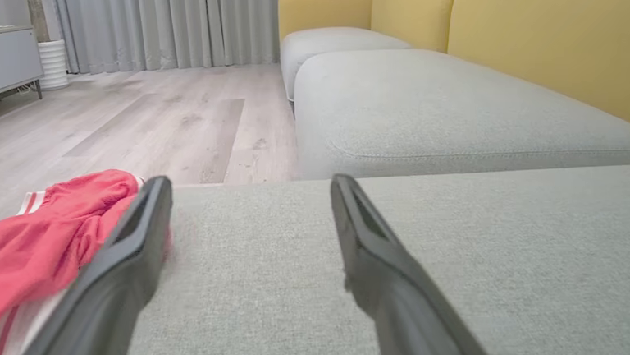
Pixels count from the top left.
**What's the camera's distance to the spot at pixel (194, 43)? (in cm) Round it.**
It's about 351 cm away.

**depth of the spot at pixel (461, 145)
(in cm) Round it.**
It's 67 cm away.

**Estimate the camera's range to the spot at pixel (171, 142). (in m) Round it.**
Somewhere near 1.70 m.

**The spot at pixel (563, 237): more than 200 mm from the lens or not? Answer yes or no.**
yes

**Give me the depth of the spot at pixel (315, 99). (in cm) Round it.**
Looks like 101 cm.

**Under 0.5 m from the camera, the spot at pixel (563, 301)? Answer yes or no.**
yes

